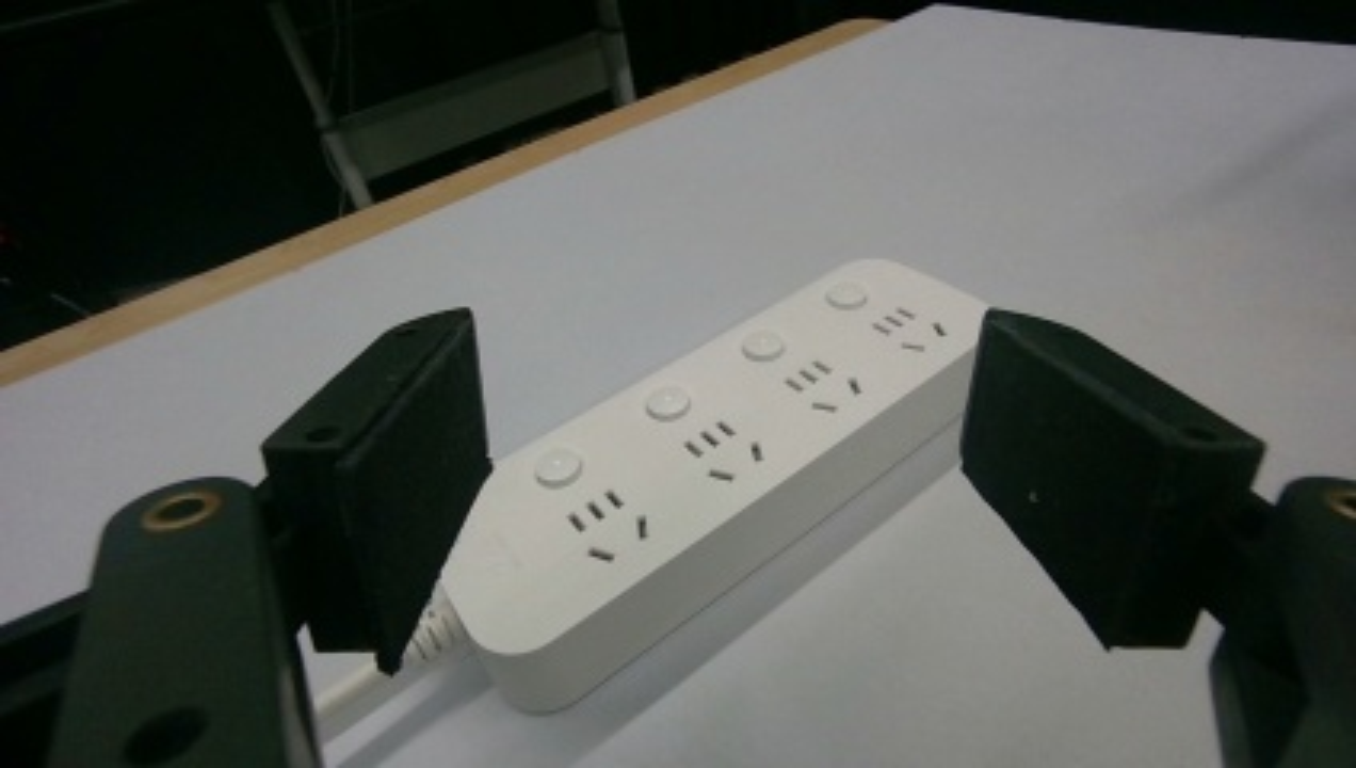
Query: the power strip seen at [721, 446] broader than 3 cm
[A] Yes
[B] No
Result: A
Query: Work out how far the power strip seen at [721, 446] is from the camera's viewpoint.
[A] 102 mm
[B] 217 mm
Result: B
